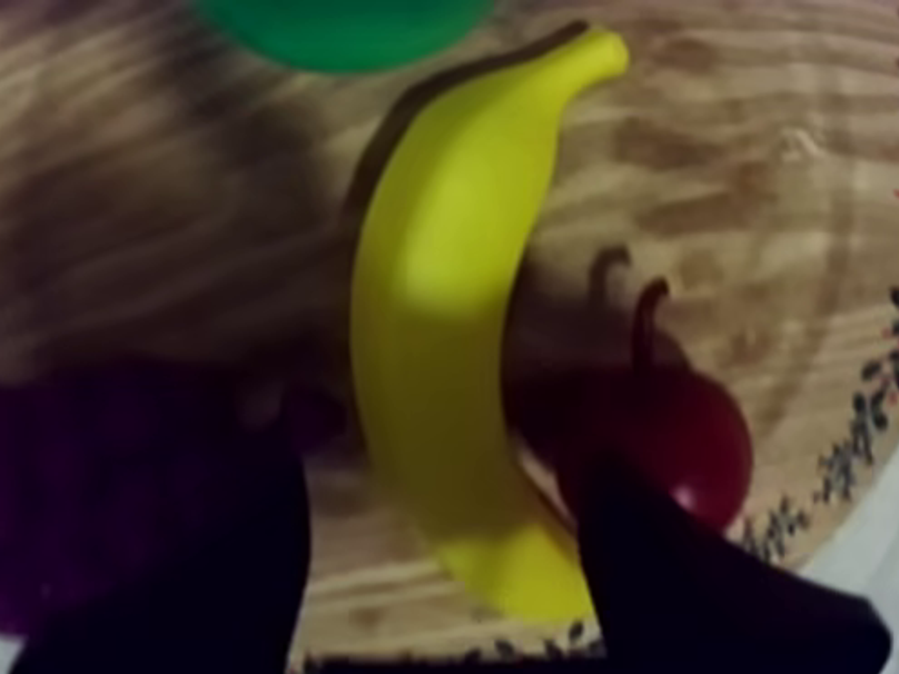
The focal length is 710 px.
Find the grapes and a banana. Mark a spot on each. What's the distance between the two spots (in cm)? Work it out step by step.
Grapes: pixel (26, 491), depth ≈ 12.9 cm
Banana: pixel (444, 347), depth ≈ 14.3 cm
Gap in the image plane ≈ 9.4 cm
Depth gap = 14.3 − 12.9 = 1.4 cm
Straight-line distance = √(gap in the image plane² + depth gap²) = √(9.4² + 1.4²) = 9.5 cm
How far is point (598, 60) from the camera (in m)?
0.142
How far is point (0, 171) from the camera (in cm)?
14.9
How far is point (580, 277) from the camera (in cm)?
17.8
